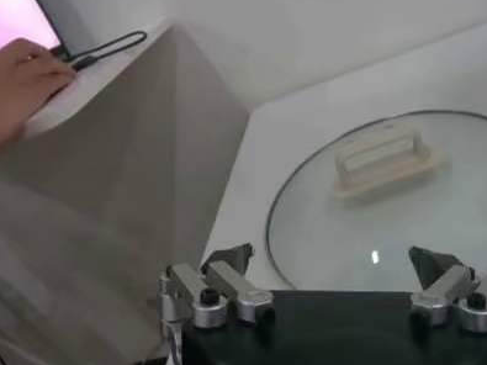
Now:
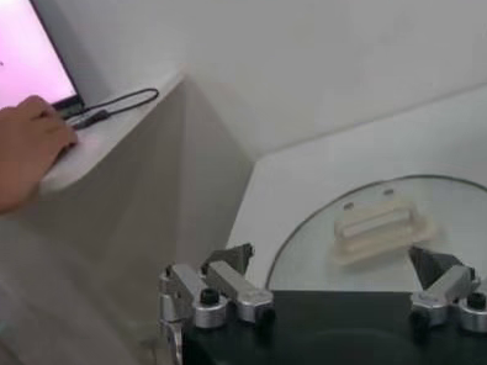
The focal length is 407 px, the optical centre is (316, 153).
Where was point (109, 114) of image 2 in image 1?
[96, 58]
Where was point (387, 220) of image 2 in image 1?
[391, 149]
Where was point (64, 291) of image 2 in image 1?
[66, 252]
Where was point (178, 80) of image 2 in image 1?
[166, 26]
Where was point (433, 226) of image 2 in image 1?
[438, 155]
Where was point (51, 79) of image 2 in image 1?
[33, 29]
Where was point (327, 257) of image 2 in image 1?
[329, 193]
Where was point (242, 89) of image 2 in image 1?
[234, 35]
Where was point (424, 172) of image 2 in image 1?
[426, 108]
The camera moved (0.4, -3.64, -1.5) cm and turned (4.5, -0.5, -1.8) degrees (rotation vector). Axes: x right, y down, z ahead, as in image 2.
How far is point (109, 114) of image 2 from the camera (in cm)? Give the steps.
Same point in image 1: (96, 58)
Lens distortion: small
Corrected for the turn = (96, 58) rotated by (-4.5, 0.5, 1.8) degrees = (106, 85)
Disparity in y = 85 − 114 = -29 px
Pixels from centre = 85 − 153 = -68 px
Depth = (focal length × move down − pixels from centre × move ahead) / disparity = (407 × (-3.64) − (-68) × (-1.5)) / (-29) = (-1481.48 − 102) / (-29) = -1583.48 / (-29) = 54.6 cm
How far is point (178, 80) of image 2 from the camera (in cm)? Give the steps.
Same point in image 1: (166, 26)
Lens distortion: small
Corrected for the turn = (166, 26) rotated by (-4.5, 0.5, 1.8) degrees = (177, 56)
Disparity in y = 56 − 80 = -24 px
Pixels from centre = 56 − 153 = -97 px
Depth = (focal length × move down − pixels from centre × move ahead) / disparity = (407 × (-3.64) − (-97) × (-1.5)) / (-24) = (-1481.48 − 145.5) / (-24) = -1626.98 / (-24) = 67.8 cm
